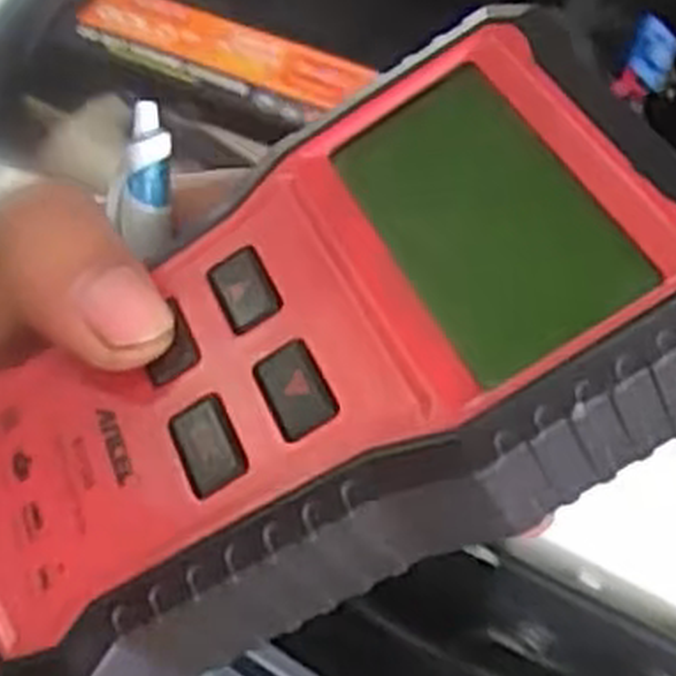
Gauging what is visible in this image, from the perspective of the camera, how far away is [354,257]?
0.197 m

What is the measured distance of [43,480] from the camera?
20.2 cm

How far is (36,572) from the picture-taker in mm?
192

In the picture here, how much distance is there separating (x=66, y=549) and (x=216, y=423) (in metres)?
0.033

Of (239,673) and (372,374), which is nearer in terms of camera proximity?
(372,374)

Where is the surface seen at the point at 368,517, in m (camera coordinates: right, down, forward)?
(0.004, 0.028, 0.181)

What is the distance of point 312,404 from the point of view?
18.9 centimetres

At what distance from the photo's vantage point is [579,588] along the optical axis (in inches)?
20.60

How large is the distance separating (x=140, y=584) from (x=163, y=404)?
32mm

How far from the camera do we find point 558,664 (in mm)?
533

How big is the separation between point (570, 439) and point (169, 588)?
0.067m

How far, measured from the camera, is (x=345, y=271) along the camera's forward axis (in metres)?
0.197

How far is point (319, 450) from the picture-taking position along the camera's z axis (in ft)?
0.600

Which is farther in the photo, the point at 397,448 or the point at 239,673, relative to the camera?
the point at 239,673

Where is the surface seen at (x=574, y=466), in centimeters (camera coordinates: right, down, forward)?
(3.7, 2.0, 18.4)

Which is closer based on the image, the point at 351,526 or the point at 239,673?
the point at 351,526

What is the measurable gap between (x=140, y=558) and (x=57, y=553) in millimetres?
17

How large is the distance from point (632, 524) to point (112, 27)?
1.399 ft

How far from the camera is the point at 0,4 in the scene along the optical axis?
2.368ft

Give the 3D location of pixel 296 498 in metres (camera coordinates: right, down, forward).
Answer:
(-0.007, 0.025, 0.181)

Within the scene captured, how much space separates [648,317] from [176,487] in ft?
0.264
